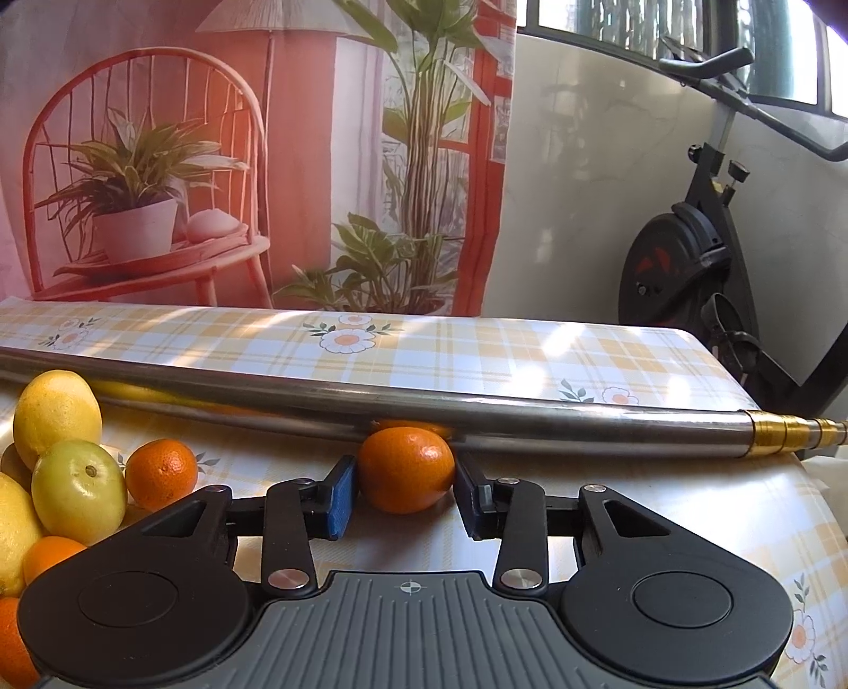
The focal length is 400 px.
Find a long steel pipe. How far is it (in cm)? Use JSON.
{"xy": [371, 408], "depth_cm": 17.8}
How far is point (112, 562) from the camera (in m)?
0.049
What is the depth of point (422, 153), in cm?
64.9
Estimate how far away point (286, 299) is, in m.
0.689
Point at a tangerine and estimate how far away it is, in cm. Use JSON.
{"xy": [405, 468], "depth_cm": 13.0}
